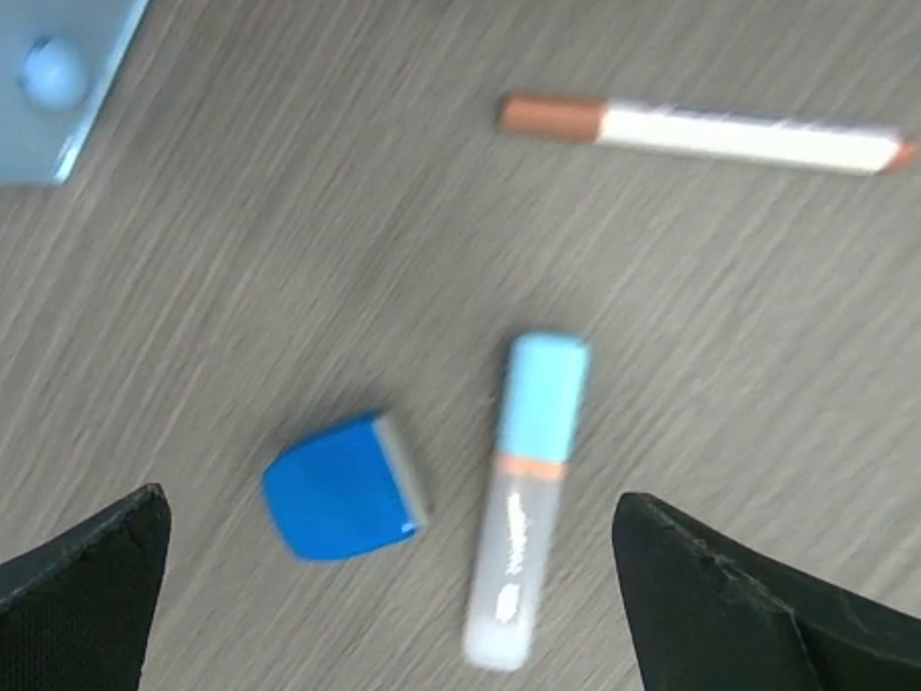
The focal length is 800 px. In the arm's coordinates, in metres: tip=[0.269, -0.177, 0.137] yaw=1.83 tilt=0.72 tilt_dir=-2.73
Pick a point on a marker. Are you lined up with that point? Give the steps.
Marker: pixel (861, 150)
Where the gripper would land, going straight down: (451, 399)
Error right in the picture ≈ 0.124 m
Error up in the picture ≈ 0.079 m
Picture right, in the arm's axes = (cos(yaw), sin(yaw)) = (cos(1.83), sin(1.83)) = (-0.256, 0.967)
Picture up, in the arm's axes = (-sin(yaw), cos(yaw)) = (-0.967, -0.256)
Move = error right × picture right + error up × picture up = 0.124 × (-0.256, 0.967) + 0.079 × (-0.967, -0.256) = (-0.108, 0.100) m
Target = tip + move = (0.269, -0.177) + (-0.108, 0.100) = (0.161, -0.077) m
Distance to move = √((-0.108)² + 0.100²) = 0.147 m
Lined up (within 0.02 m)? 0.147 ≥ 0.02, so no
